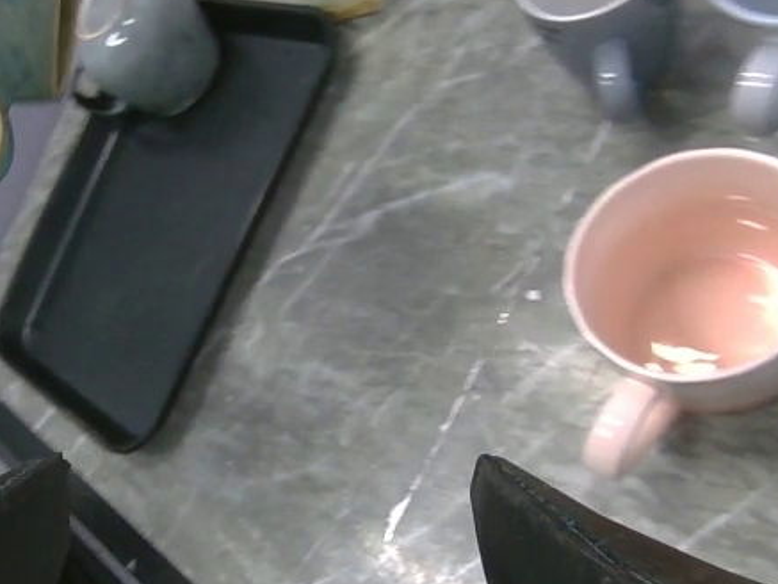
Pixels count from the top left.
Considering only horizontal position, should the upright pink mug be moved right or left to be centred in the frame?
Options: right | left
left
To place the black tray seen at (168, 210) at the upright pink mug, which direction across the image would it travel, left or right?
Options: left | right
right
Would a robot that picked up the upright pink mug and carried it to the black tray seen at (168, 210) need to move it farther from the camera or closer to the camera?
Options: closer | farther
farther
